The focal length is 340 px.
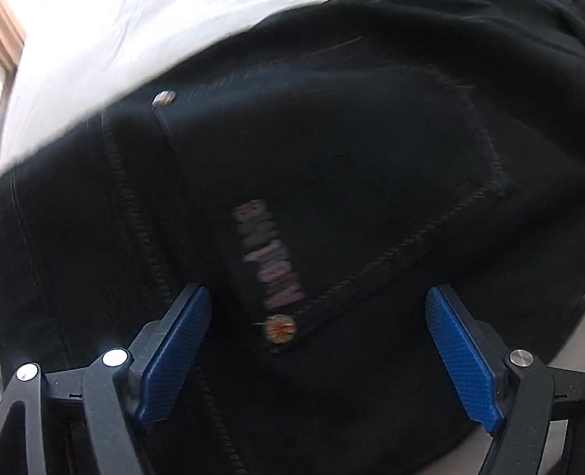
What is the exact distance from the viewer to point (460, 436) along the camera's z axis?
0.11m

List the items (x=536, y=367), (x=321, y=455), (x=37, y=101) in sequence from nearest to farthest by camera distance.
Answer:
(x=536, y=367) < (x=321, y=455) < (x=37, y=101)

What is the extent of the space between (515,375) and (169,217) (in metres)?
0.12

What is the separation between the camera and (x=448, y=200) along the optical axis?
12.0cm

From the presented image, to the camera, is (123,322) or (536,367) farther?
(123,322)

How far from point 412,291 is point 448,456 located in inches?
3.16

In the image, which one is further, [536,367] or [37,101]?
[37,101]

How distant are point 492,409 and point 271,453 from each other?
0.258 feet

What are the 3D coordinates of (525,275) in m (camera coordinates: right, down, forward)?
(0.098, 0.019, 0.118)

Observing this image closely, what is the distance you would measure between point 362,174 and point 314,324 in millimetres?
58

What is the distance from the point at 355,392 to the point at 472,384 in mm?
49

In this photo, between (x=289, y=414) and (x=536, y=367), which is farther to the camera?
(x=289, y=414)

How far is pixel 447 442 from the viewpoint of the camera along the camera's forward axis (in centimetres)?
10.6

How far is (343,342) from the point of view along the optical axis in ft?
0.38

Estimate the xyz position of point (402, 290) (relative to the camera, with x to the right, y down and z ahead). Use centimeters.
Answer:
(4.0, 2.0, 11.8)

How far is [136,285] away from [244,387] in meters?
0.05

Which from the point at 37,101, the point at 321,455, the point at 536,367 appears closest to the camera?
the point at 536,367

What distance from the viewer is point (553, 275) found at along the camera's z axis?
11.6 cm

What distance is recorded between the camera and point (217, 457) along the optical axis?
0.331ft

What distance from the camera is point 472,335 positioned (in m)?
0.08

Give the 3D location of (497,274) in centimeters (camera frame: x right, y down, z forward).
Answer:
(8.3, 1.7, 11.9)

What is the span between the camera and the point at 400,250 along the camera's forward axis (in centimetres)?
11.8

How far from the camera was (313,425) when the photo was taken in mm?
109
